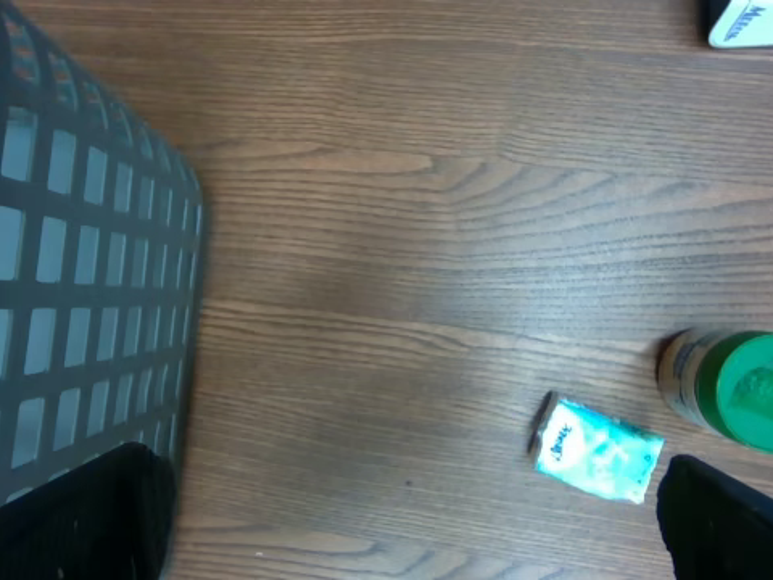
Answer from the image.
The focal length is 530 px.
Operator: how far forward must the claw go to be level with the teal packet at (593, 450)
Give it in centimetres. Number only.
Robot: 19.2
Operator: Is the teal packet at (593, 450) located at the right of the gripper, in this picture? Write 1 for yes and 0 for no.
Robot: 1
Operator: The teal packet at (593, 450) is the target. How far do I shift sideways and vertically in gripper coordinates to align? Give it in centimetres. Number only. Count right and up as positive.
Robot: (12.0, -17.2)
